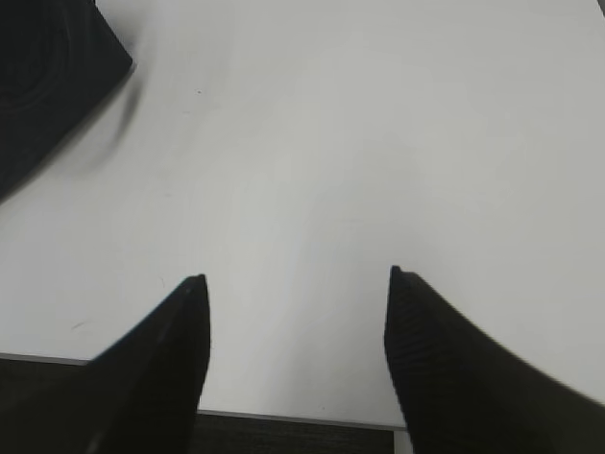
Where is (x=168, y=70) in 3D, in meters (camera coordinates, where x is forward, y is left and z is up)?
(0.484, 0.138, 0.162)

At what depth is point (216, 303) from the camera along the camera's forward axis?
34.2 centimetres

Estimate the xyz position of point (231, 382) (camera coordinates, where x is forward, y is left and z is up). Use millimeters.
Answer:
(314, 46, -102)

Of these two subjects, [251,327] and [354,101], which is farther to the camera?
[354,101]

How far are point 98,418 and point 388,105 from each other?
1.396 feet

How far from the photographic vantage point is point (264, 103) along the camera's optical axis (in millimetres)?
454

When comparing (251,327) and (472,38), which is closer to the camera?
(251,327)

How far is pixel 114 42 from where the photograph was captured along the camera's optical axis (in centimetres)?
45.7

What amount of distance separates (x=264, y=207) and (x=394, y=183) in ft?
0.366

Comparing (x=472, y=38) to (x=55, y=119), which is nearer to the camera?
(x=55, y=119)

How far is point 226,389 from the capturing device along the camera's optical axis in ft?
1.022

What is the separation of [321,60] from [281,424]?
0.351 meters

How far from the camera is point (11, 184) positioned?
399 millimetres

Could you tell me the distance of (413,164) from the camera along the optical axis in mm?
409

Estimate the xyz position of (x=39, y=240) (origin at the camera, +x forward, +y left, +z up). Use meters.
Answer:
(0.373, 0.206, -0.010)

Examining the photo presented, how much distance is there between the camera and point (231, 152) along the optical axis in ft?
1.383

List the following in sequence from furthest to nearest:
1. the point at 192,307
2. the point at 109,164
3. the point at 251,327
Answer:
1. the point at 109,164
2. the point at 251,327
3. the point at 192,307

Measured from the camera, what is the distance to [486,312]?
1.104 ft

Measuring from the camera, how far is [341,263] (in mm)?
359

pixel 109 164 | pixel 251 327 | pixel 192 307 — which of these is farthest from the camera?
pixel 109 164

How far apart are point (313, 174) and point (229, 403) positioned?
0.639ft

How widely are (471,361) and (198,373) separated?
0.200 feet

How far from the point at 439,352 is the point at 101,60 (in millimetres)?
448
